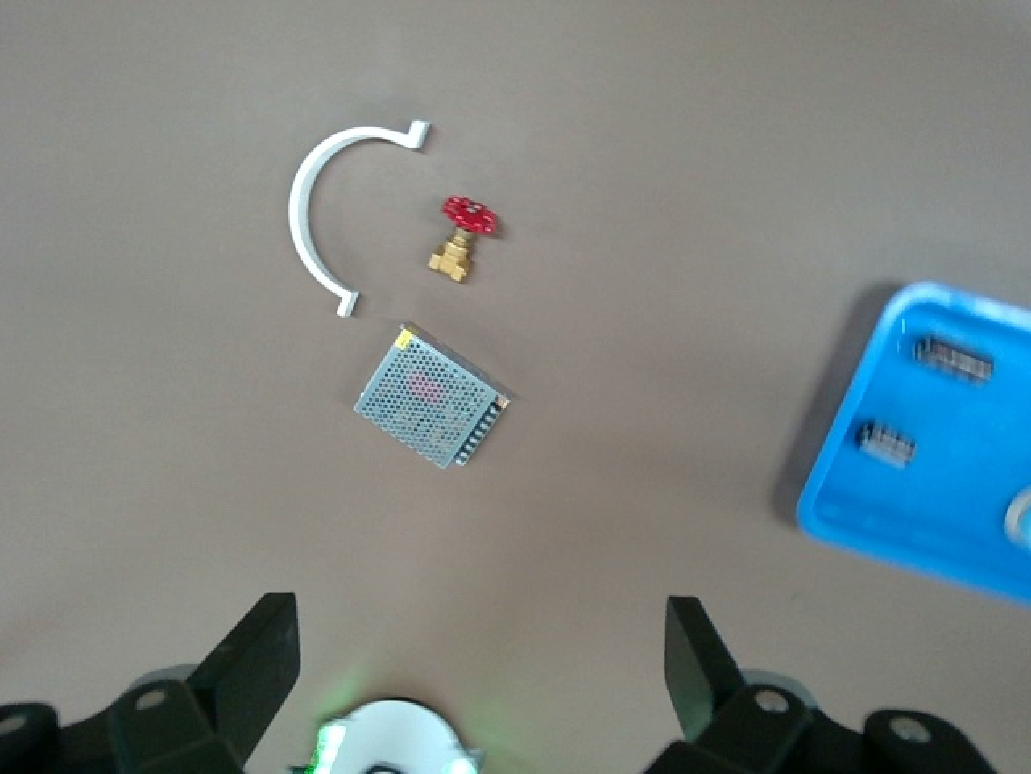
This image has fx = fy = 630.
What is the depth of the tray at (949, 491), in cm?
61.0
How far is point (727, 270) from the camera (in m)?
0.596
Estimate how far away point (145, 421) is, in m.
0.678
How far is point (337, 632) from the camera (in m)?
0.726
